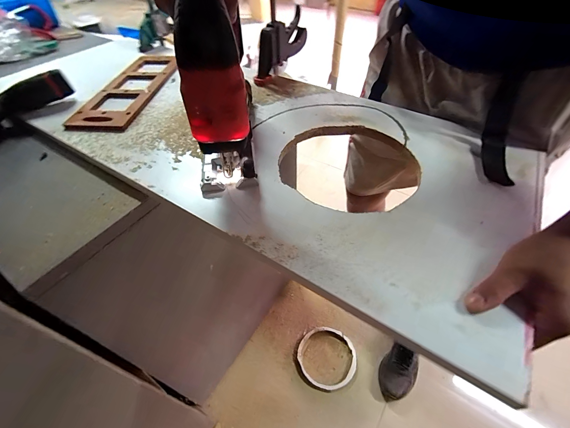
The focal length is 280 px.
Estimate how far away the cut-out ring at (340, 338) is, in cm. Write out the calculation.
Endpoints: (326, 326), (326, 392)
True size ≈ 22.7 cm
Size in pixels = 392 - 326 = 66 px
Distance from the camera = focal length * true size / size in pixels = 280 * 22.7 / 66 = 96.3 cm
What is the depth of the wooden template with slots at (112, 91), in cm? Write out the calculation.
Endpoints: (85, 130), (172, 56)
True size ≈ 23.6 cm
Size in pixels = sqrt((172 - 85)^2 + (130 - 56)^2) = 114 px
Distance from the camera = focal length * true size / size in pixels = 280 * 23.6 / 114 = 58.0 cm
